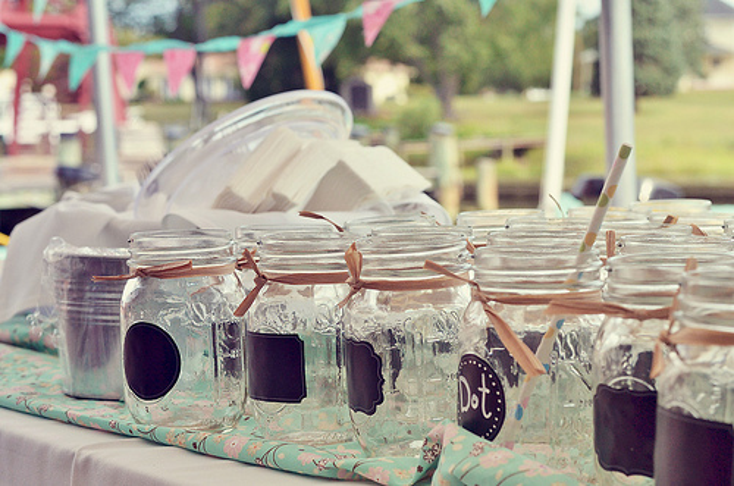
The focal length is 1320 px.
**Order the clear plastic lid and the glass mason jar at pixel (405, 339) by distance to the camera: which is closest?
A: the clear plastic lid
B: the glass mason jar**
B

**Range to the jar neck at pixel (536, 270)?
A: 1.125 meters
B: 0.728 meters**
B

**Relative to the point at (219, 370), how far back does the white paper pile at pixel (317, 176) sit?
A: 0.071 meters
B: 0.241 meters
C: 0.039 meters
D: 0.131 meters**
B

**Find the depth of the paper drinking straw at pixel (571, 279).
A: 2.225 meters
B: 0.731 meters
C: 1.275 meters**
B

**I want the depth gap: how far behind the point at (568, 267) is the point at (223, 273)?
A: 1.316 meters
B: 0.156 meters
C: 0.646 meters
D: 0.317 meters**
B

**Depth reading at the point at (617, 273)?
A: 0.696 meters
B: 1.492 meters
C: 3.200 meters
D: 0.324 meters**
A

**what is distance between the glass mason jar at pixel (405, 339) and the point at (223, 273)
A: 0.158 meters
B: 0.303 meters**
A

